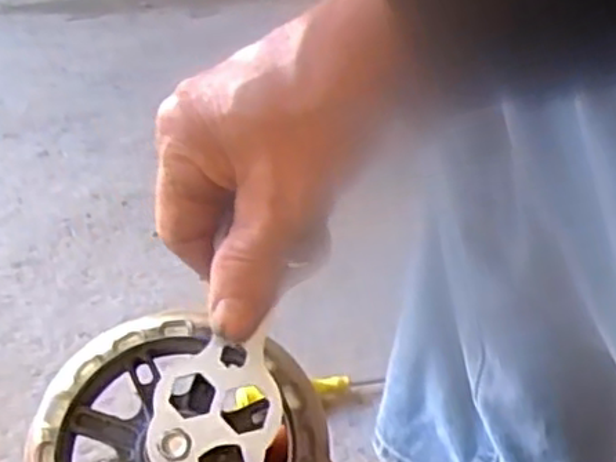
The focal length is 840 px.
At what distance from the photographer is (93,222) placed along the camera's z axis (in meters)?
1.029

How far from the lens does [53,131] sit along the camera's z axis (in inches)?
47.89

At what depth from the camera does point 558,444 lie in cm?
49.5

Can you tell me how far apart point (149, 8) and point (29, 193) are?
0.789 metres

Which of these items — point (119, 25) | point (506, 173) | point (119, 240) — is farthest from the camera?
point (119, 25)

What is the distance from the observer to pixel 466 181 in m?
0.456

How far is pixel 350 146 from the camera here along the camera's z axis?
0.286 metres

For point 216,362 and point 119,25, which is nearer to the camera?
point 216,362

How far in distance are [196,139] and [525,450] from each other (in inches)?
12.70

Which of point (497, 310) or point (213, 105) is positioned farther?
point (497, 310)

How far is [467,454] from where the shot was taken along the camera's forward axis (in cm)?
54.9

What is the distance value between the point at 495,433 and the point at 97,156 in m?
0.808

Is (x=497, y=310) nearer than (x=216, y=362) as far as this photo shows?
No

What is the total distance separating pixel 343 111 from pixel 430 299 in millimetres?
284

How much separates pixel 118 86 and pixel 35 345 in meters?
0.648

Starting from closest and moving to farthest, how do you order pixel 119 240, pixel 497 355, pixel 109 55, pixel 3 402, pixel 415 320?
pixel 497 355 < pixel 415 320 < pixel 3 402 < pixel 119 240 < pixel 109 55

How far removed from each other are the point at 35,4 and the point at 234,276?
5.104ft

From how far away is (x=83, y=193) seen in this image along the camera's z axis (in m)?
1.076

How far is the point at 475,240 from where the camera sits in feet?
1.552

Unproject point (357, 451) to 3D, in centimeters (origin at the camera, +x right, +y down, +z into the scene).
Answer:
(4.5, 20.3, 75.9)

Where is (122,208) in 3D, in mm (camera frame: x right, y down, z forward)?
(-234, -28, 1062)

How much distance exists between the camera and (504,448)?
0.512 meters

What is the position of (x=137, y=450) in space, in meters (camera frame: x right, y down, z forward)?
(-0.060, 0.078, 0.294)
